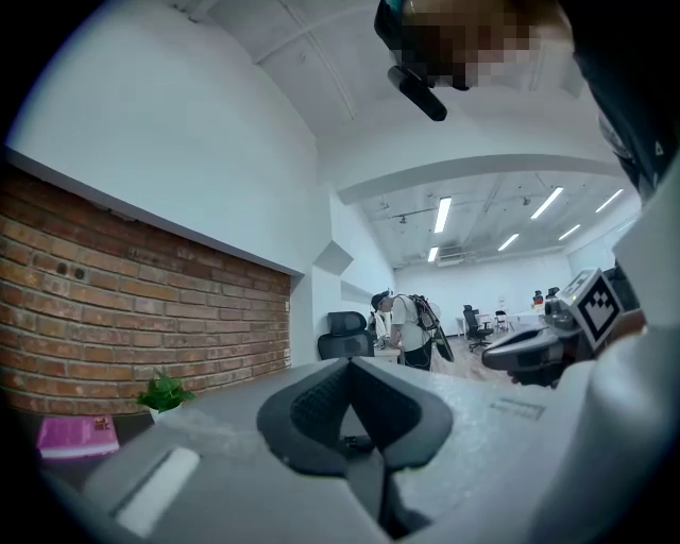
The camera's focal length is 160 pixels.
Q: From the camera, how far is the person at (409, 329)? [m] Answer in JSON.
A: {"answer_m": 1.57}
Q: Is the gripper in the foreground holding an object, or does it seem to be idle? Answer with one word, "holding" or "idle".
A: idle
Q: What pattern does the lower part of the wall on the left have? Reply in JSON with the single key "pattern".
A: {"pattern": "brick"}
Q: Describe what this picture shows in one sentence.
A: A fisheye view from a gripper with dark jaws shows a bright office-like room with a plant and a pink book on the left, office chairs, and people, one of them wearing a backpack, in the background.
